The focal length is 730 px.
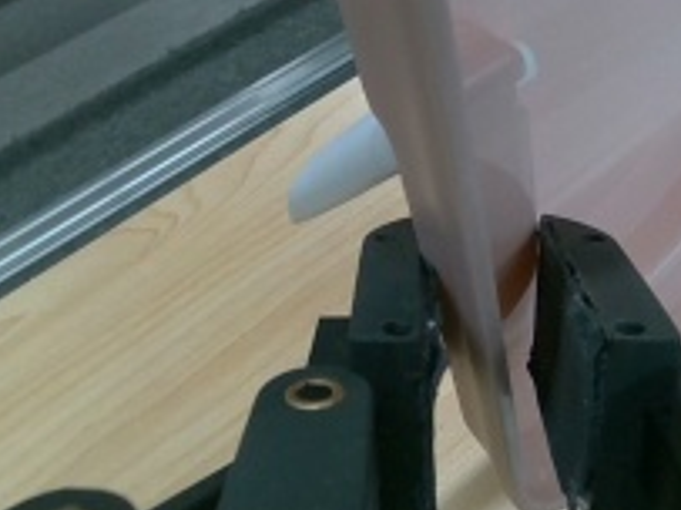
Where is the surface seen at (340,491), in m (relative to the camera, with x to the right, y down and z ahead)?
(0.000, 0.019, 0.058)

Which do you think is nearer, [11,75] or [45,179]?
[45,179]

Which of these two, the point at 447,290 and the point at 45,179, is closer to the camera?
the point at 447,290

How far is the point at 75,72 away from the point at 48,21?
19.5 cm

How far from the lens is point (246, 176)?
37.2 centimetres

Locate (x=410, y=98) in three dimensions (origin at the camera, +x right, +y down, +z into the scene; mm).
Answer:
(8, -17, 77)

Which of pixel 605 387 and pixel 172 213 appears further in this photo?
pixel 172 213

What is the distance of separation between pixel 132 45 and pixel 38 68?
18.3 cm

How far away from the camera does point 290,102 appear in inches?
49.93

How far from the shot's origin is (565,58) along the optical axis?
0.458 ft

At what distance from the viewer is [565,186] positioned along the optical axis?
15.9 cm

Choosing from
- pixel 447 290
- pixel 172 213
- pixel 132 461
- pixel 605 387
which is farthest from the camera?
pixel 172 213

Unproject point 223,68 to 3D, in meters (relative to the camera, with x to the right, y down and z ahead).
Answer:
(-0.211, -0.342, 1.344)

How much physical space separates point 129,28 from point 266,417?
1.523 meters

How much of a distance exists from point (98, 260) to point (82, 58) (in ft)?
3.926

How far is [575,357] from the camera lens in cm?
8.4

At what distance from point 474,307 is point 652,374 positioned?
0.026m

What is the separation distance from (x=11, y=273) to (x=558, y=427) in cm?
118.8

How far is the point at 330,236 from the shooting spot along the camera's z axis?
1.117ft

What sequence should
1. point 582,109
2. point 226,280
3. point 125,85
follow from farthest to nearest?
1. point 125,85
2. point 226,280
3. point 582,109

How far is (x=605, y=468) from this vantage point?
78mm

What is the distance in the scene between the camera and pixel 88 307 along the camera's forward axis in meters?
0.341

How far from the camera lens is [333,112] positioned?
1.277 ft
